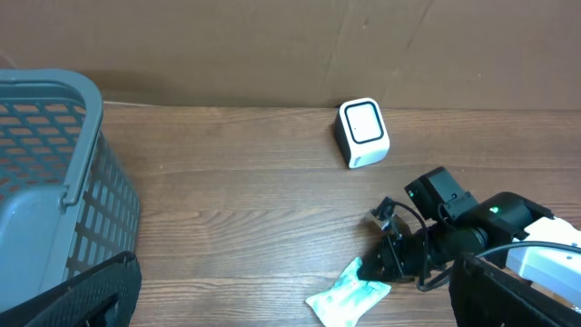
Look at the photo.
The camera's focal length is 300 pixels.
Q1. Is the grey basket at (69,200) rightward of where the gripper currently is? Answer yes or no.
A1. No

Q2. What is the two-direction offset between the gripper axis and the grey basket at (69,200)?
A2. 22 centimetres to the left, 9 centimetres down

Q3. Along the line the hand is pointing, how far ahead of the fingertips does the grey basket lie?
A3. 17 centimetres

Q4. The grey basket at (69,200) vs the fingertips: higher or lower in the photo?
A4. Higher

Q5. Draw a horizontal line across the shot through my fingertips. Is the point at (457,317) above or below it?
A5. Below

